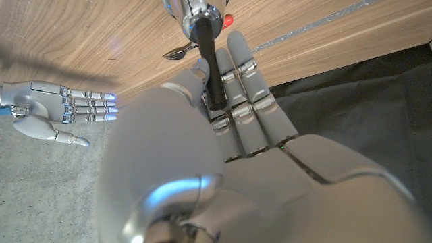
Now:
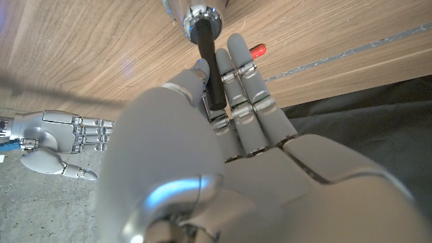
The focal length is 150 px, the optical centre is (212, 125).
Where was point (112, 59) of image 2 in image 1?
[92, 26]
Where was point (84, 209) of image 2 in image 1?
[73, 191]
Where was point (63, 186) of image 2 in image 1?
[50, 168]
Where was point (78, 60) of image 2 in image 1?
[59, 26]
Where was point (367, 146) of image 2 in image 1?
[333, 120]
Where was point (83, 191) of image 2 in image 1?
[71, 173]
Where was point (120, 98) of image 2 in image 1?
[104, 73]
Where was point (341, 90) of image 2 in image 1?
[313, 70]
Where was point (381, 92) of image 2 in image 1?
[346, 72]
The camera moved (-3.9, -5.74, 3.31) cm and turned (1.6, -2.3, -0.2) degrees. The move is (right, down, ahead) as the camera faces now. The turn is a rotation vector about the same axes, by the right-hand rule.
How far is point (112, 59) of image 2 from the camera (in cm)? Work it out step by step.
Match in image 1: (92, 26)
Lens distortion: small, but non-square pixels can throw off triangulation
Estimated depth ≈ 26.4 cm
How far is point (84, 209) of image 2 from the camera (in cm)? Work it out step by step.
Match in image 1: (73, 191)
Lens distortion: small, but non-square pixels can throw off triangulation
Estimated depth ≈ 71.4 cm
